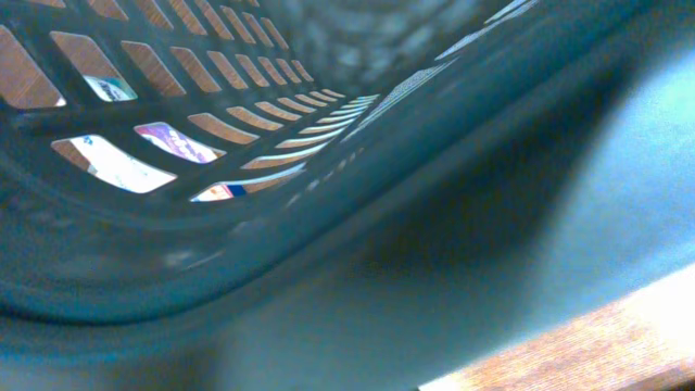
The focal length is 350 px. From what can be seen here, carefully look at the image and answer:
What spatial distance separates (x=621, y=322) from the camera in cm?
29.7

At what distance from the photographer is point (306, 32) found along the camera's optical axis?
267 mm

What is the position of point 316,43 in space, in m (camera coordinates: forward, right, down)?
(0.268, -0.025, -0.116)

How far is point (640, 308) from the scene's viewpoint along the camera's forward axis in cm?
29.1

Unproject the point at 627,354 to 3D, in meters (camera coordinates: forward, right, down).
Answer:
(0.303, 0.241, 0.137)

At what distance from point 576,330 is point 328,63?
0.31 meters

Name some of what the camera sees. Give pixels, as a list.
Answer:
- basket wall (325, 217)

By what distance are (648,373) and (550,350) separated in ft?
0.26

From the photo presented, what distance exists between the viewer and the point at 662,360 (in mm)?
297

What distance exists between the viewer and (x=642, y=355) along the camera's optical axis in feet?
0.98

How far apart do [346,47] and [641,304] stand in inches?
12.54

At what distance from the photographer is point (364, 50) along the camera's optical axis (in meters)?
0.26

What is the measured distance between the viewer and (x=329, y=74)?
0.897ft

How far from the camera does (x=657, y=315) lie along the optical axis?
289mm
